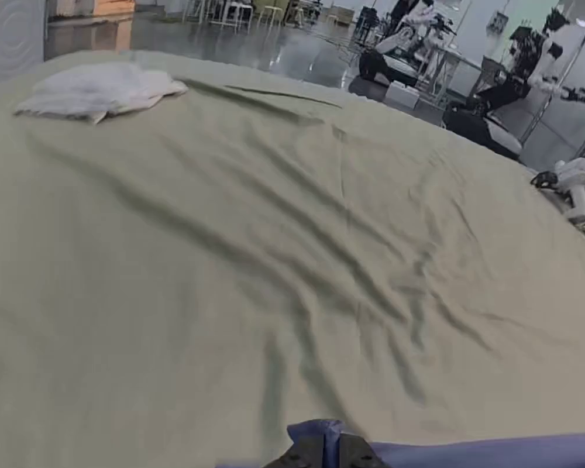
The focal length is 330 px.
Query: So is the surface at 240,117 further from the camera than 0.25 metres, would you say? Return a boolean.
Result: True
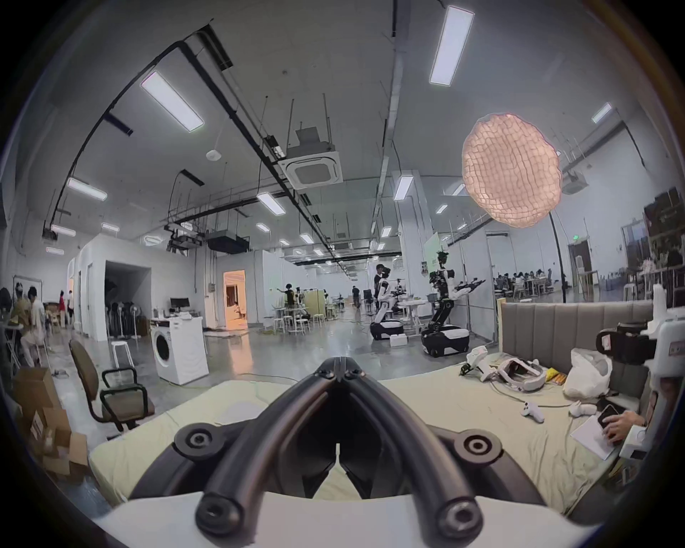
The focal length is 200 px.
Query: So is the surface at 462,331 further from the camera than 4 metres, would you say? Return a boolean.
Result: False
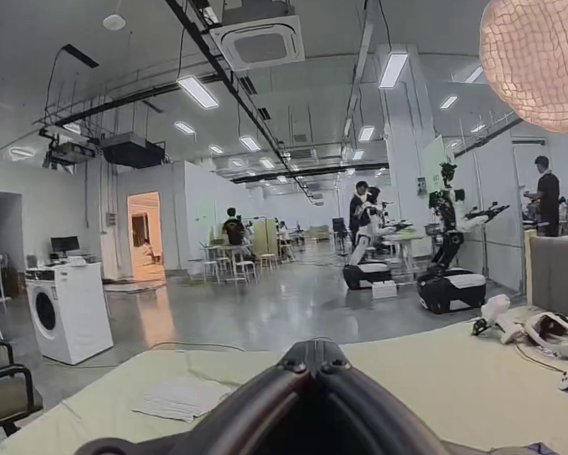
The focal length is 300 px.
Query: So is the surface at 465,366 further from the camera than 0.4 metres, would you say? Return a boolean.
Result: True
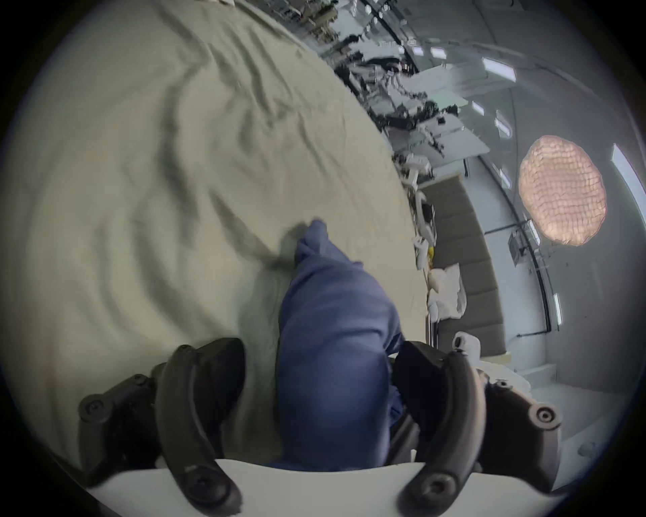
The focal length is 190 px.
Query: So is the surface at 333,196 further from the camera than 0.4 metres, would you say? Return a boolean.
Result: False
